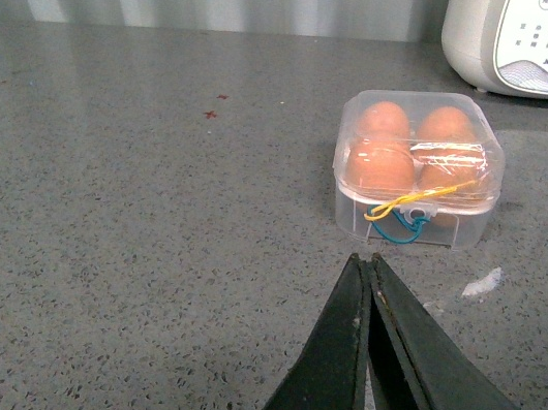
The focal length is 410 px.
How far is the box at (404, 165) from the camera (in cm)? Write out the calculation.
Real size ≈ 9.9 cm
Opposite edges: (334, 159), (501, 175)
Size in the image = sqrt((501 - 334)^2 + (175 - 159)^2) = 168 px
Depth = focal length * real size / size in the image = 410 * 9.9 / 168 = 24.2 cm
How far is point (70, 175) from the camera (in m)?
0.308
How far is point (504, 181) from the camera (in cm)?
33.2
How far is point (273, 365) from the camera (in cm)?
18.7
